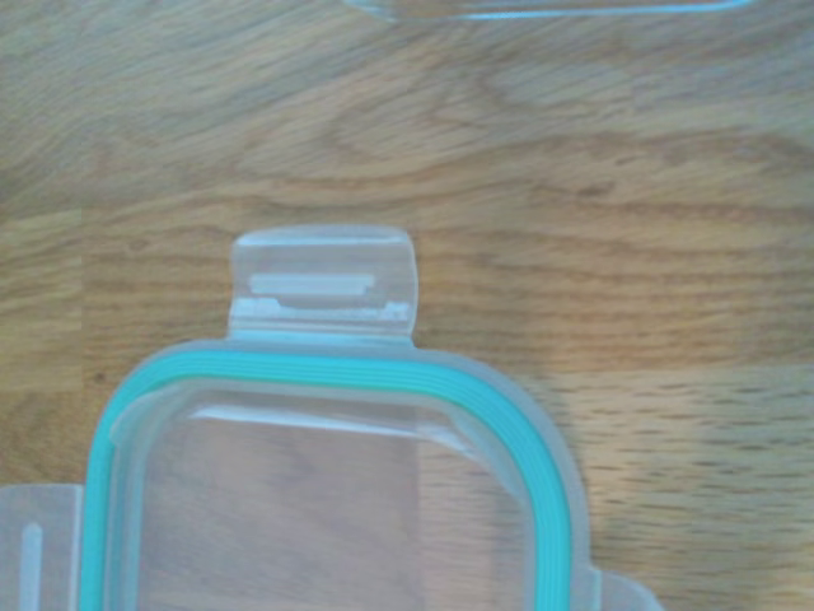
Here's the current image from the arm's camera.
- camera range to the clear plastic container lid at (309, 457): 7.1 inches
